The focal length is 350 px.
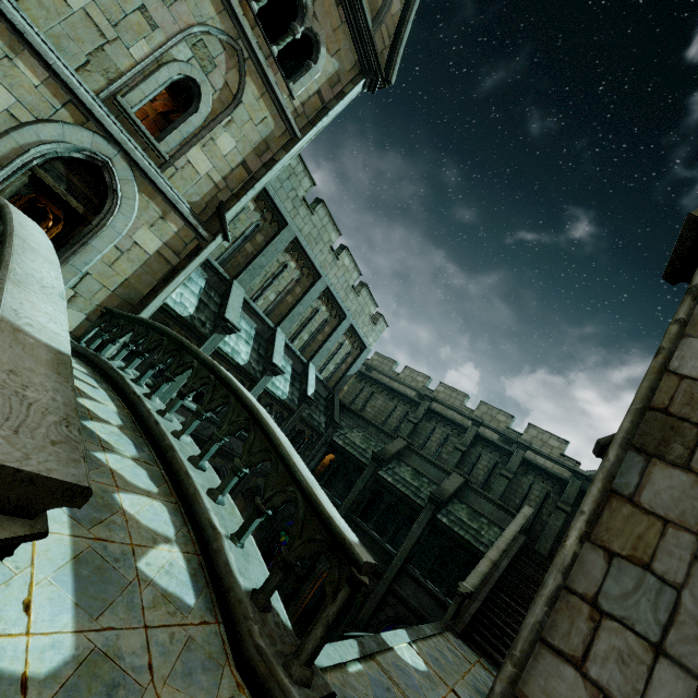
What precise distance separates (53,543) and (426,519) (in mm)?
15578

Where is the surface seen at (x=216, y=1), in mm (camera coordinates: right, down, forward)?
(-3275, -8585, 8625)

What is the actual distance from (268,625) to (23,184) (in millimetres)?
9439

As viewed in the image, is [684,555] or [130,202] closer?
[684,555]

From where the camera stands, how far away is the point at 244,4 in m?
9.07

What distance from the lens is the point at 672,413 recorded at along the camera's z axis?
2.75 meters

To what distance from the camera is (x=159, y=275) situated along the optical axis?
31.8 feet

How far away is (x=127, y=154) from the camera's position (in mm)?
8195

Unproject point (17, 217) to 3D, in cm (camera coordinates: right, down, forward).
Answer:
(-295, -117, 311)

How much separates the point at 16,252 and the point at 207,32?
9.80 m

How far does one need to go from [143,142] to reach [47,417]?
9869 millimetres

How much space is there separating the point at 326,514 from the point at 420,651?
549 centimetres

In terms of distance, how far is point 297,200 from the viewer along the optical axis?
48.6ft

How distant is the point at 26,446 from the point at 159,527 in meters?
3.11

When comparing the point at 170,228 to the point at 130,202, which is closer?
the point at 130,202

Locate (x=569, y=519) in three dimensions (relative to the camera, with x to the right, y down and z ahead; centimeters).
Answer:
(1111, 859, 1756)

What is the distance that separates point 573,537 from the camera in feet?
8.36

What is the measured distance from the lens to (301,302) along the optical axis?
16.9m

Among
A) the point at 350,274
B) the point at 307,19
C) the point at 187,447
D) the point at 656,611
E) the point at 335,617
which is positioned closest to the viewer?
the point at 656,611

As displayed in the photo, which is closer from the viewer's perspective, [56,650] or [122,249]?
[56,650]

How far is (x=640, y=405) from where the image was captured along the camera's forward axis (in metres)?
2.83

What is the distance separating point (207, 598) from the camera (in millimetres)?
3457

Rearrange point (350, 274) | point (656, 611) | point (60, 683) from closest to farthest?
1. point (60, 683)
2. point (656, 611)
3. point (350, 274)
